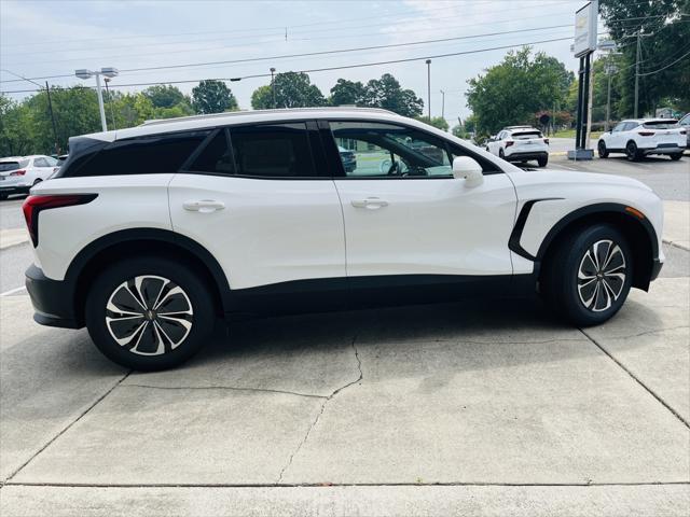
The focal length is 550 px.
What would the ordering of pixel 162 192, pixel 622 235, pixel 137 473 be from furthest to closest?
1. pixel 622 235
2. pixel 162 192
3. pixel 137 473

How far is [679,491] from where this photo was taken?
2.40m

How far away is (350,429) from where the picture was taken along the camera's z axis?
2.98 meters

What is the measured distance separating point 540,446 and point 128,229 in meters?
2.80

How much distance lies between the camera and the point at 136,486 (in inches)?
100

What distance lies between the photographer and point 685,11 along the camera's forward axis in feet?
159

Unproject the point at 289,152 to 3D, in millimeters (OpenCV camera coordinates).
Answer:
(-394, -754, 3924)

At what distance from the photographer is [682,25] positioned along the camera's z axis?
159ft

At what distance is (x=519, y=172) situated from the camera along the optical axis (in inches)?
165

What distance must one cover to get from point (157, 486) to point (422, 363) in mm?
1907

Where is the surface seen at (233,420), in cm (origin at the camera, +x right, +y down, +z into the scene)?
(-63, 92, 313)

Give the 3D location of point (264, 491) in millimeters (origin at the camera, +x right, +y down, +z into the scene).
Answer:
(-360, 1046, 2477)

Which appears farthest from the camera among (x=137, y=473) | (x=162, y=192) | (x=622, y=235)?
(x=622, y=235)

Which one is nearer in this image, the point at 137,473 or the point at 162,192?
the point at 137,473

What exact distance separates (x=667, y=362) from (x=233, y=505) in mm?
2970

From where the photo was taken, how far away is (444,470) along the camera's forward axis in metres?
2.57

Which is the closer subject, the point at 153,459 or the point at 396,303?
the point at 153,459

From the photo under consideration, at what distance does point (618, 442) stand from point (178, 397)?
2.51 meters

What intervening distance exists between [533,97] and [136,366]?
56.2m

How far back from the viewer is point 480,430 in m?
2.91

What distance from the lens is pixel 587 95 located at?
93.1 feet

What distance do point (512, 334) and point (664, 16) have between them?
57523mm

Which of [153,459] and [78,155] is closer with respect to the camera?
[153,459]
